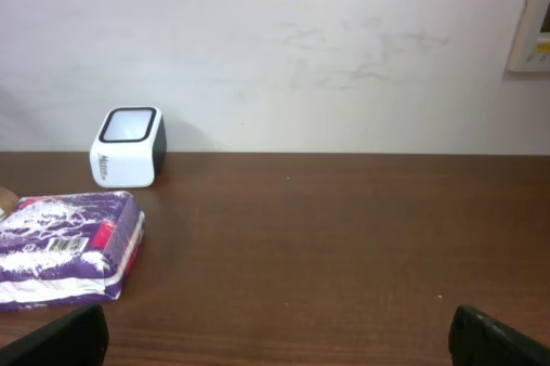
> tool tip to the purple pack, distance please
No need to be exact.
About 28cm.
